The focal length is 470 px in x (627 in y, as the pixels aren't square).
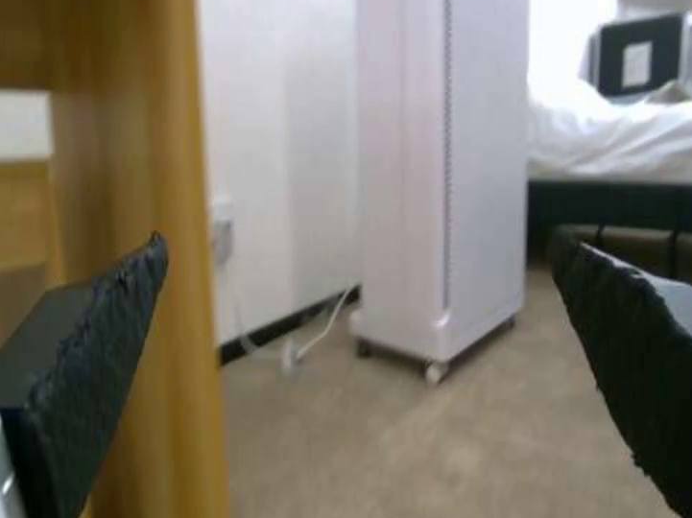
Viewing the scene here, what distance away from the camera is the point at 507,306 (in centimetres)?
135.6

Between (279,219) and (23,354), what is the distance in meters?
1.34

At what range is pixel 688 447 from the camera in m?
0.08

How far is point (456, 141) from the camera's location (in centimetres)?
105.7

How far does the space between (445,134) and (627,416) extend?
0.97 meters

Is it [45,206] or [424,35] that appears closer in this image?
[45,206]

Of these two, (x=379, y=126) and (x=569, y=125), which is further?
(x=569, y=125)

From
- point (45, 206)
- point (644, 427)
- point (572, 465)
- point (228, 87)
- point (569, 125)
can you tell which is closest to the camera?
point (644, 427)

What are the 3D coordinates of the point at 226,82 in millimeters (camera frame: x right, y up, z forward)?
(-318, 353, 1214)

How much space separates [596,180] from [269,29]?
1.26m

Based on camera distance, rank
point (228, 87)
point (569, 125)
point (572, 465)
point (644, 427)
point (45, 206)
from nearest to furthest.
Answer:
point (644, 427) < point (45, 206) < point (572, 465) < point (228, 87) < point (569, 125)

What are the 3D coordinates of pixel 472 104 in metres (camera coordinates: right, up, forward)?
(0.293, 0.271, 1.093)

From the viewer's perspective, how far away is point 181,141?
448mm

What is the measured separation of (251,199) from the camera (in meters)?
1.32

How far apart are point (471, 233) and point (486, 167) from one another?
133mm

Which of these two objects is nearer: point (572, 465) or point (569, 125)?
point (572, 465)

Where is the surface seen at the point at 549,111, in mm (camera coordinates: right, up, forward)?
(794, 433, 1849)

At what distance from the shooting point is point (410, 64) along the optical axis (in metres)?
1.04

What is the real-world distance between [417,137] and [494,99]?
25.1 cm

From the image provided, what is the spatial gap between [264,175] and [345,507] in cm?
79.3

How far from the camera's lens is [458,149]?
1066mm

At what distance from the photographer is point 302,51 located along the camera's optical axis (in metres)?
1.41

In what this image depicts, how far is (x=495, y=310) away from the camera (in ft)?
4.27
